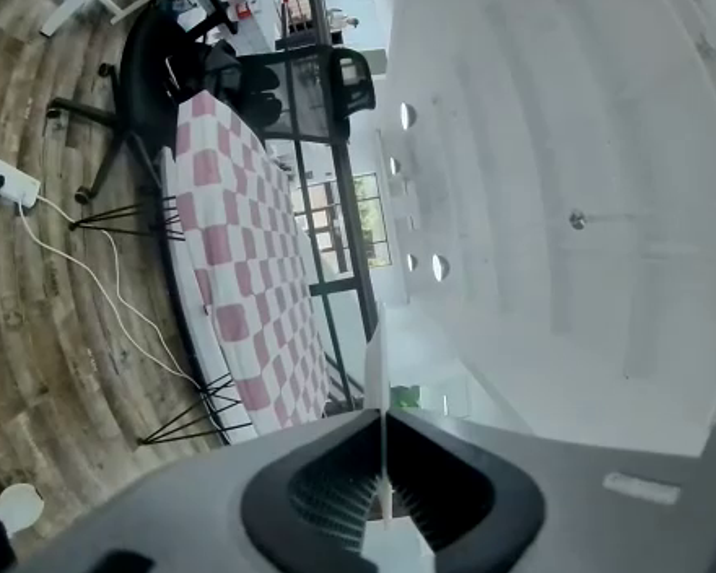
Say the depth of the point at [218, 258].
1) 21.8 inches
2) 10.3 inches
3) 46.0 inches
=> 1
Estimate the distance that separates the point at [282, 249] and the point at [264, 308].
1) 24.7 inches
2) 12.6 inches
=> 2
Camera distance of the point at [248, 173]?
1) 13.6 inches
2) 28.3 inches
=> 2
